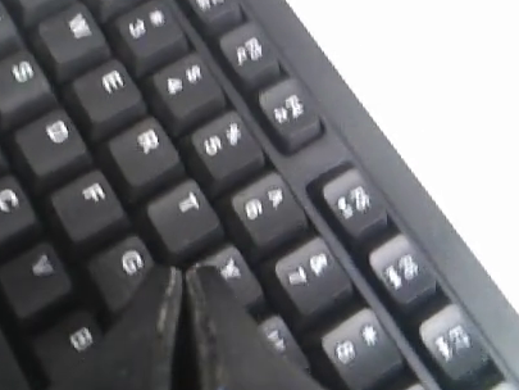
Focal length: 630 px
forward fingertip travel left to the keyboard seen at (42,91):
2 inches.
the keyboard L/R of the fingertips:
Left.
